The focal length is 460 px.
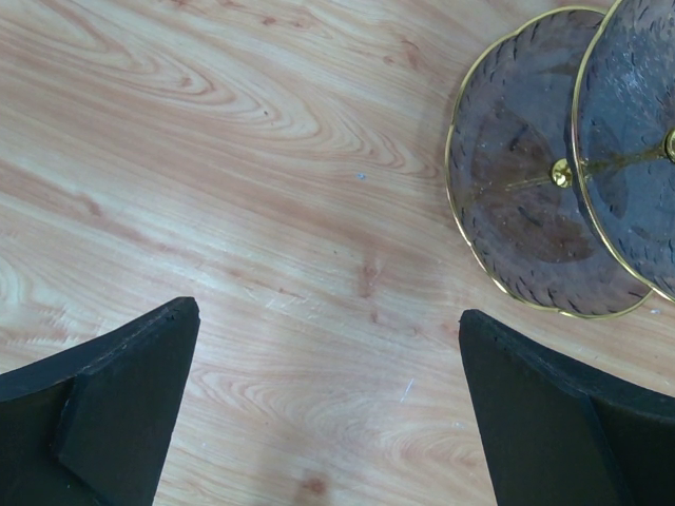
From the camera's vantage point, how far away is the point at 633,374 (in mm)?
404

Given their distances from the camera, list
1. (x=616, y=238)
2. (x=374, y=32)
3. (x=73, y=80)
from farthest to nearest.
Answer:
1. (x=374, y=32)
2. (x=73, y=80)
3. (x=616, y=238)

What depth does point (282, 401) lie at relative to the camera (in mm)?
352

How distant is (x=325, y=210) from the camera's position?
35.5cm

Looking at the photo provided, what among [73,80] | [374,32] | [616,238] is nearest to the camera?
[616,238]

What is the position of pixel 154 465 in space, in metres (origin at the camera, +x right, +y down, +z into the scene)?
(-0.047, 0.054, 0.114)

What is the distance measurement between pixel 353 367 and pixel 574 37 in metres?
0.307

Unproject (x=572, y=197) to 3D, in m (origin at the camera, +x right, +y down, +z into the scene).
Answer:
(0.197, -0.047, 0.386)

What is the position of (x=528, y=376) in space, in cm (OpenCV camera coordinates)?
(4.0, 2.6, 9.6)

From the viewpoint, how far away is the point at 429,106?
36.7 cm

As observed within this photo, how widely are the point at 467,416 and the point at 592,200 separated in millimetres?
219

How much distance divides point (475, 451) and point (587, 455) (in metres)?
0.342

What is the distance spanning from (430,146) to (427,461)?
0.845 feet

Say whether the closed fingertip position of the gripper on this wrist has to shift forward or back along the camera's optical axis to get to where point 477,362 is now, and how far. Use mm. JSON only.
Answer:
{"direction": "back", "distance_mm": 20}

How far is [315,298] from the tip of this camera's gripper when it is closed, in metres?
0.207

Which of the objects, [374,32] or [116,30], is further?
[374,32]

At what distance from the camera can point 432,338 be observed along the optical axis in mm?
372

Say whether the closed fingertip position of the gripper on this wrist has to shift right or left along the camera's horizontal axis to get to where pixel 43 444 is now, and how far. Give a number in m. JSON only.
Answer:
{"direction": "left", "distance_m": 0.043}

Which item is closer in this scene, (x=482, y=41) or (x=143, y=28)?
(x=143, y=28)

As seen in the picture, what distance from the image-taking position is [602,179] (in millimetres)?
254

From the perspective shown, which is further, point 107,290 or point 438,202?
point 438,202

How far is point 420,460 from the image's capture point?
1.221 feet

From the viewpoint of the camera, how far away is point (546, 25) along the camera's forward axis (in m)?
0.343

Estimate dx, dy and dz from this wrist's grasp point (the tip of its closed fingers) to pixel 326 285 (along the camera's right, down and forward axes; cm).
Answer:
(-0.6, 0.5, 20.7)

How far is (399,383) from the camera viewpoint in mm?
368

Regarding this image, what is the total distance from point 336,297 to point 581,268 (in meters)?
0.203
